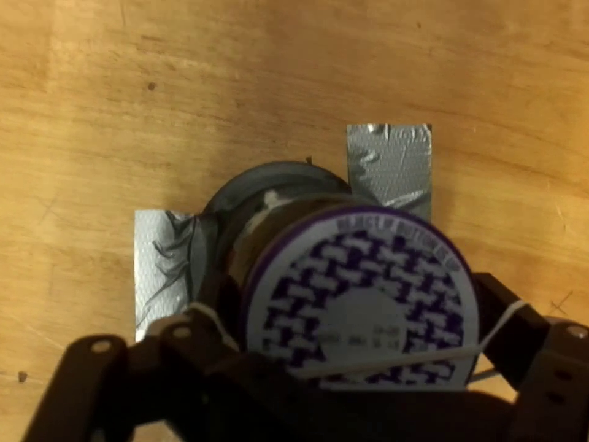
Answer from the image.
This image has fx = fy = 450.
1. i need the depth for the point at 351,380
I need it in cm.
11.9 cm
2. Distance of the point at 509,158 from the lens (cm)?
26.8 cm
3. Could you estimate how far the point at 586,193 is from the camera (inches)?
10.9 in
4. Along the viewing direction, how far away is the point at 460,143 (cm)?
26.3 cm
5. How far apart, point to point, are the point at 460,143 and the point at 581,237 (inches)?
3.7 in
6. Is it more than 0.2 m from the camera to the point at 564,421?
nope
